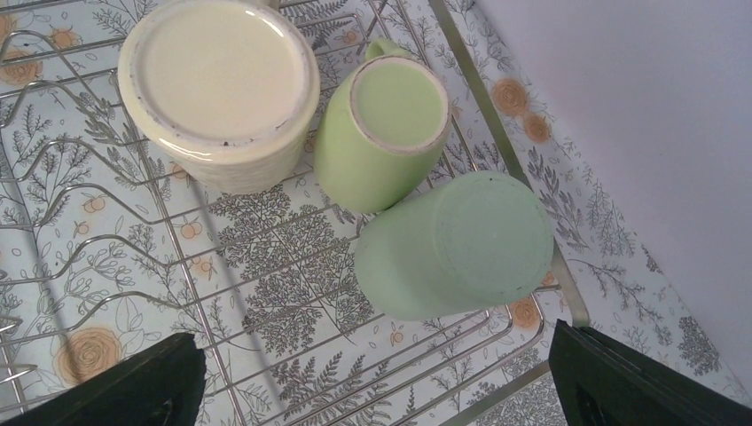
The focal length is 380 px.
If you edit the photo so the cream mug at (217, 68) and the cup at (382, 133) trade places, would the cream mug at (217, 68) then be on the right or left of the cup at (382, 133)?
Right.
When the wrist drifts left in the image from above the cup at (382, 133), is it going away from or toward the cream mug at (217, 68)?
Toward.
